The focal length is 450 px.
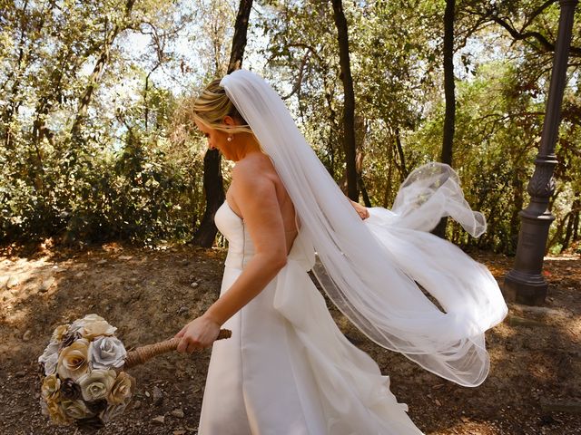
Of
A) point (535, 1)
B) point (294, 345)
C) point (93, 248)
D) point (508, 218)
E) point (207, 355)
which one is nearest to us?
point (294, 345)

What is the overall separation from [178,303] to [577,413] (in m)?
3.45

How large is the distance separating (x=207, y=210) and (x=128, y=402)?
15.8 ft

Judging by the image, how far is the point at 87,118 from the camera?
7148 mm

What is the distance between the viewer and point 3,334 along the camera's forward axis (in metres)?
4.16

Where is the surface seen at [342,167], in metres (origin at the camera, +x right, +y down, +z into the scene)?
(1.21, -1.17, 10.48)

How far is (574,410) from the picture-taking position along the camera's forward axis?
3.34 metres

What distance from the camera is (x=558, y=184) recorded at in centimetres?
1188

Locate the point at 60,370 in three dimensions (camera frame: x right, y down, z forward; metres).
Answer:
(-0.75, 0.50, 1.46)

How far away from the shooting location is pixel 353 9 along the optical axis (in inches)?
335

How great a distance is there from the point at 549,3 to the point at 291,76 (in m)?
5.23

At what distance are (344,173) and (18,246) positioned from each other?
6.93 m

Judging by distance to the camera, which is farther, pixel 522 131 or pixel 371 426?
pixel 522 131

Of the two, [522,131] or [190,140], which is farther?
[190,140]

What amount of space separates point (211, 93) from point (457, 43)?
24.1ft

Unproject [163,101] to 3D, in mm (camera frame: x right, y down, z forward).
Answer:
(-2777, -2538, 9883)

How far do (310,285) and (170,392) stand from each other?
2.15m

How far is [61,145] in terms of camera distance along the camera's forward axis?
6336 millimetres

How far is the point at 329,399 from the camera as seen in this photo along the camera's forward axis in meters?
1.85

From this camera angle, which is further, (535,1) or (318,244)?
(535,1)

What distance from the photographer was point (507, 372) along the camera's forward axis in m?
3.68

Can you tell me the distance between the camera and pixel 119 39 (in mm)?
10523

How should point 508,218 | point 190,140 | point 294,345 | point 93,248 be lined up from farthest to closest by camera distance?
point 190,140 > point 508,218 > point 93,248 > point 294,345
